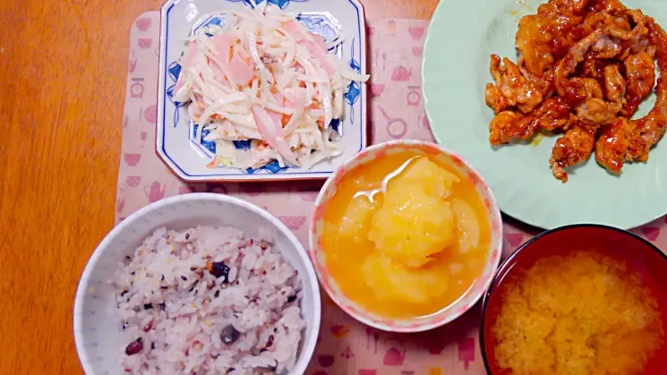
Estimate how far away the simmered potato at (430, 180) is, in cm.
35.8
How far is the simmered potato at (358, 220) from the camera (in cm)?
36.2
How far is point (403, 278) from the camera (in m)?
0.354
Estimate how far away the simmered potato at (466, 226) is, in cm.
36.1
